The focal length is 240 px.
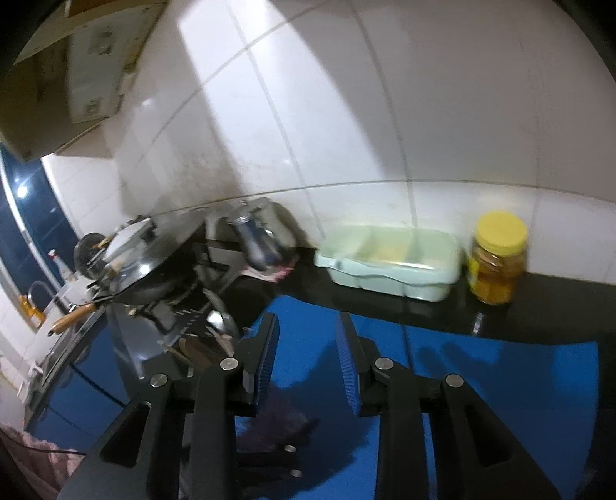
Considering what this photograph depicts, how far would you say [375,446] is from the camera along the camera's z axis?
0.19 meters

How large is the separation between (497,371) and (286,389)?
0.28m

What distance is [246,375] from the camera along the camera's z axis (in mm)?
72

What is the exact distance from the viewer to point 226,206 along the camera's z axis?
25.36 inches

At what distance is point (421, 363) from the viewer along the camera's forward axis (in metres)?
0.25

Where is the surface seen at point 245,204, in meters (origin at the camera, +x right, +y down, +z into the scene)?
(-0.133, -0.113, 0.477)

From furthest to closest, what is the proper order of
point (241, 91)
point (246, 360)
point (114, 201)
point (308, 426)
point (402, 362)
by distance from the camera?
point (114, 201) > point (241, 91) > point (402, 362) > point (308, 426) > point (246, 360)

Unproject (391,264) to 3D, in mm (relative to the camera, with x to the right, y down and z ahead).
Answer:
(115, 9, 316)

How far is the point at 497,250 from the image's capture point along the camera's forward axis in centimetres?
21.4

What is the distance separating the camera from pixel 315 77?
10.88 inches

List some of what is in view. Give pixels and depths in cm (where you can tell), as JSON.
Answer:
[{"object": "black bench", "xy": [538, 308]}, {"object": "blue mat", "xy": [480, 368], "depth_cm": 20.5}, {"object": "pale green tray", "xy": [388, 276], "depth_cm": 31.9}, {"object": "yellow-lidded amber jar", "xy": [498, 262], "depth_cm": 22.2}]

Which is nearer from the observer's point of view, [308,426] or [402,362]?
[308,426]

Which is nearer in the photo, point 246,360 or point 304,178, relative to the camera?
point 246,360

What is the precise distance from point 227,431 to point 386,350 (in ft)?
0.91

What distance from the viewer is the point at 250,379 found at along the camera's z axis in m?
0.07

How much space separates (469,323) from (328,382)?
8.15 inches

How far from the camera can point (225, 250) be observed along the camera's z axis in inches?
27.33

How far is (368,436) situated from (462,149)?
36.6 centimetres
